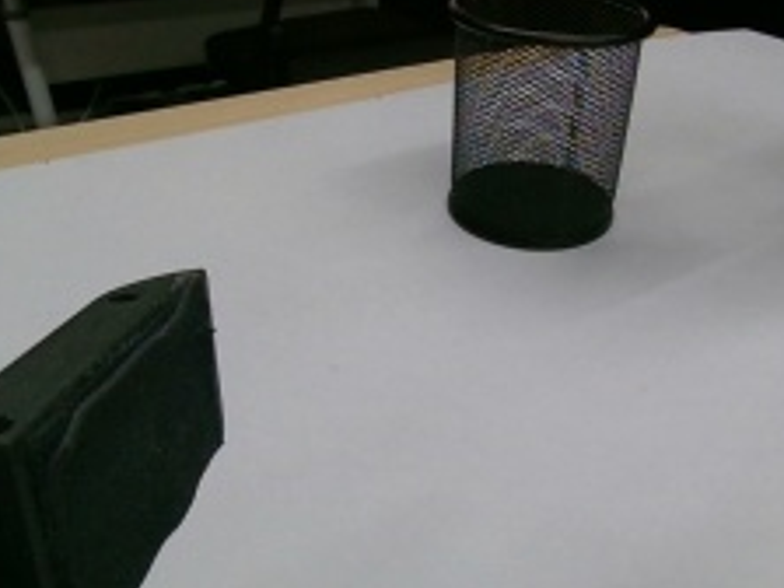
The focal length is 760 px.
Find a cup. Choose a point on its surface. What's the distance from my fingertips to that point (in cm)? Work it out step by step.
Where the fingertips would meet: at (558, 358), depth ≈ 11.4 cm
Cup: at (516, 40), depth ≈ 30.0 cm
Forward = object depth − fingertip depth = 30.0 − 11.4 = 18.6 cm
Right of the fingertips ≈ -0.1 cm
Down from the fingertips ≈ -11.3 cm
Distance = √(forward² + right² + down²) = √(18.6² + (-0.1)² + (-11.3)²) = 21.8 cm
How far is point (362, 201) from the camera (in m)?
0.387
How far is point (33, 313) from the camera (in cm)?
29.4
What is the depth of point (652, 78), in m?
0.574
